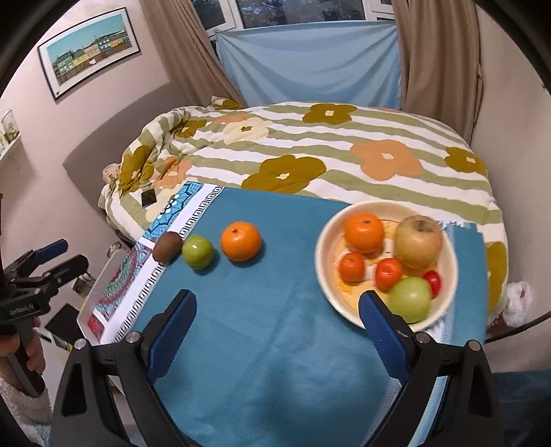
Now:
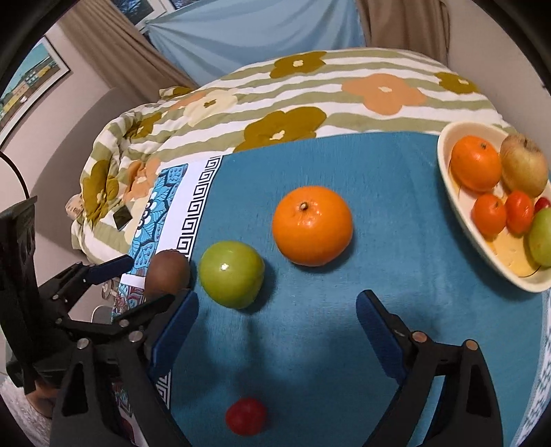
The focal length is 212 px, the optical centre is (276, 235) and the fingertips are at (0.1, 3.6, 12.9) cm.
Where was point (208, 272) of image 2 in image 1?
[186, 246]
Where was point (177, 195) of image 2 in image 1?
[190, 202]
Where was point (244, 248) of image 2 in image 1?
[206, 241]
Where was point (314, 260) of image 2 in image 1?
[234, 258]
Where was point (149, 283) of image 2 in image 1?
[157, 247]
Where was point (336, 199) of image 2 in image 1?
[254, 232]
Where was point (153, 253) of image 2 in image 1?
[164, 231]
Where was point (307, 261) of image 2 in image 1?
[230, 256]
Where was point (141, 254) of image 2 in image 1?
[157, 230]
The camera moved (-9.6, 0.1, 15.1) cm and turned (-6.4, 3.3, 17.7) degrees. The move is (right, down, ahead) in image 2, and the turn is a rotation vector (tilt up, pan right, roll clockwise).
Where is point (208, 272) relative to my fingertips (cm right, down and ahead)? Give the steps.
Same point in image 1: (186, 246)
Lens distortion: too large to triangulate
Depth by eye ≈ 14.3 cm
Right of the camera ≈ -4.8 cm
Down from the camera ≈ 2.7 cm
From the fingertips = (right, down, depth) - fingertips = (-4.8, 2.7, 14.3) - (0.1, 3.6, 12.9) = (-4.9, -0.9, 1.4) cm
Between the fingers? no
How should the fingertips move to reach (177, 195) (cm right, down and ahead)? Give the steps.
Same point in image 1: (190, 202)
Lens distortion: small
Without the rotation = (190, 202) rotated by (6.4, -3.3, -17.7) degrees = (164, 208)
Parallax in x = 164 - 177 = -13 px
Pixels from centre = 164 - 276 = -112 px
Depth = (focal length × move right - pixels from centre × move ahead) / parallax = (212 × (-9.6) - (-112) × 15.1) / (-13) = (-2035.2 - (-1691.2)) / (-13) = -344 / (-13) = 26.5 cm
Right of the camera ≈ -13.5 cm
Down from the camera ≈ -5.4 cm
From the fingertips = (right, down, depth) - fingertips = (-13.5, -5.4, 26.5) - (0.1, 3.6, 12.9) = (-13.6, -9.0, 13.6) cm
Between the fingers? no
